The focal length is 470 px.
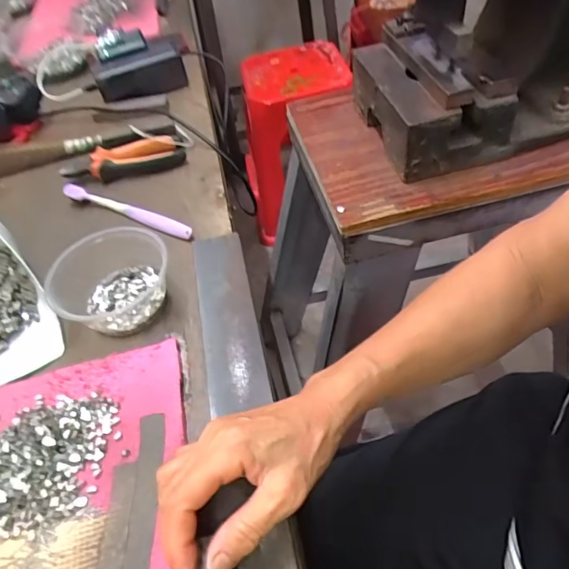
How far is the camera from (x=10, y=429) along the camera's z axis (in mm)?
360

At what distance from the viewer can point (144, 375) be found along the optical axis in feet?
1.27

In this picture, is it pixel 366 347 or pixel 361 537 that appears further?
pixel 361 537

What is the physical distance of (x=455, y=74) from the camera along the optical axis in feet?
1.81

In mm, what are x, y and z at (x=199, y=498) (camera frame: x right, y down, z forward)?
(-48, 121, 266)

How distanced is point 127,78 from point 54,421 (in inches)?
21.55

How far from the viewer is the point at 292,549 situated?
0.30 metres

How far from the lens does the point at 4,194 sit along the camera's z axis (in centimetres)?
61.4

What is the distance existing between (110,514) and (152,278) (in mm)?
209

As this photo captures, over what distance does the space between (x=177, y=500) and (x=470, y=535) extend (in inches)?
11.35

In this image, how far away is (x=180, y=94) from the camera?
0.69m

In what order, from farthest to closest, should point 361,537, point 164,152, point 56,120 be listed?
point 56,120, point 164,152, point 361,537

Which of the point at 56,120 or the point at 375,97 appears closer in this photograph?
the point at 375,97

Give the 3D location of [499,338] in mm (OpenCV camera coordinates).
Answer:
(163, 41, 357)

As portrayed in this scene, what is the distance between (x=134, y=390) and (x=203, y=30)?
1441 mm

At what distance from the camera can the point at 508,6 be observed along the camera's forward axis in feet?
1.65

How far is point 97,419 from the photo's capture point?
1.186 ft

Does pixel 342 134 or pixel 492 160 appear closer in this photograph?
pixel 492 160

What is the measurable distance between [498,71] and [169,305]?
46.9 centimetres

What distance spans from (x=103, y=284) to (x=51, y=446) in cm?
16.5

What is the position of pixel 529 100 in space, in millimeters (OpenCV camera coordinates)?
(311, -234, 597)

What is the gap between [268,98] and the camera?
1.26 metres

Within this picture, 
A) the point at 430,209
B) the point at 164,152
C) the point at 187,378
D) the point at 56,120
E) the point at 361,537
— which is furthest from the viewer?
the point at 56,120
